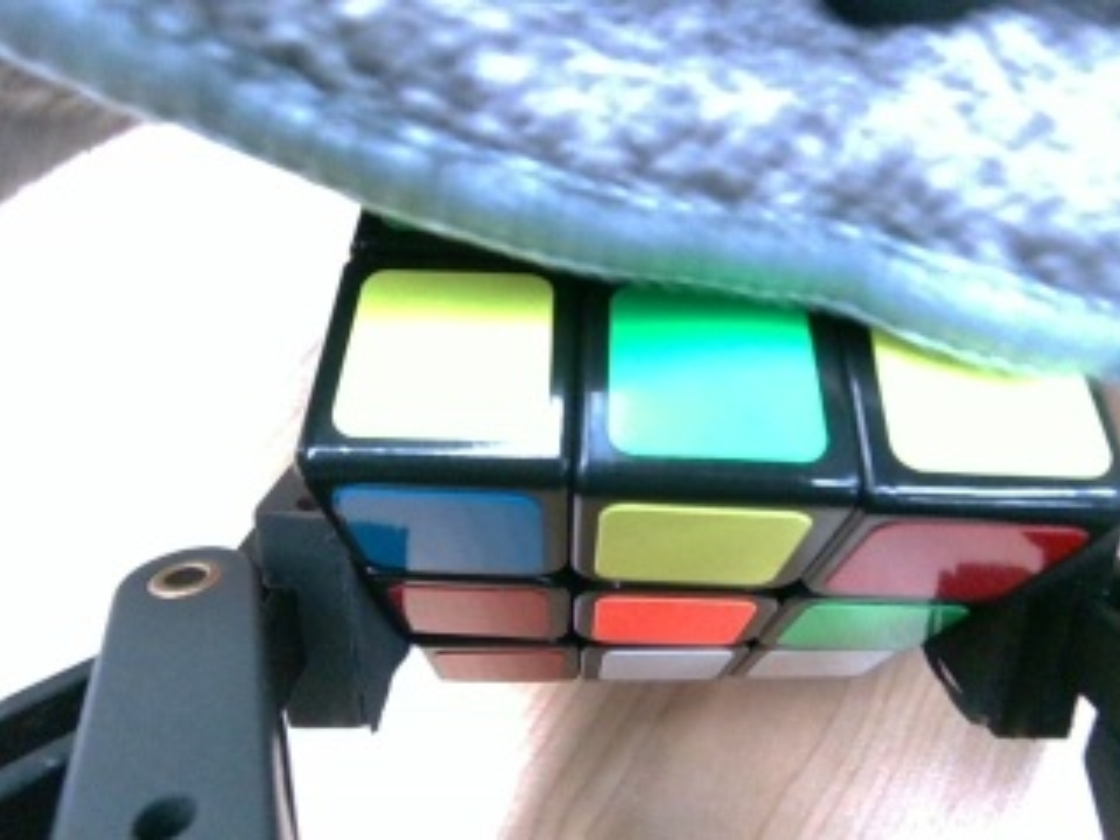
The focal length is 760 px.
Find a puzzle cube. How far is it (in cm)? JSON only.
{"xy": [705, 509], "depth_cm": 5.9}
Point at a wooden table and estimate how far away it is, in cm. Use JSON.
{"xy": [54, 404], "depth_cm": 16.2}
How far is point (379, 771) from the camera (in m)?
0.123
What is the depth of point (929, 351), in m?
0.063
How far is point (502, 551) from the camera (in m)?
0.068
